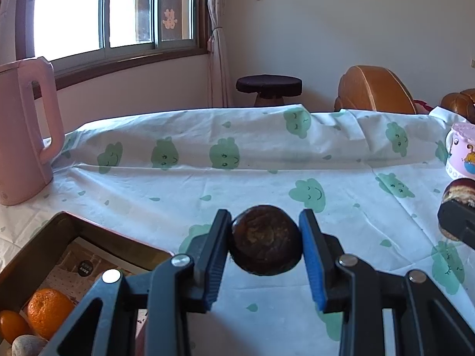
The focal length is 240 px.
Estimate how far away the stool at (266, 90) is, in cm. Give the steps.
True span ≈ 56.2 cm
Opposite edges: (237, 90), (301, 90)
Apparent span = 301 - 237 = 64 px
Depth = focal length * true span / apparent span = 240 * 56.2 / 64 = 210.8 cm
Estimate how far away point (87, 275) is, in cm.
15.0
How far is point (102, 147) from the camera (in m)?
0.322
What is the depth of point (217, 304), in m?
0.152
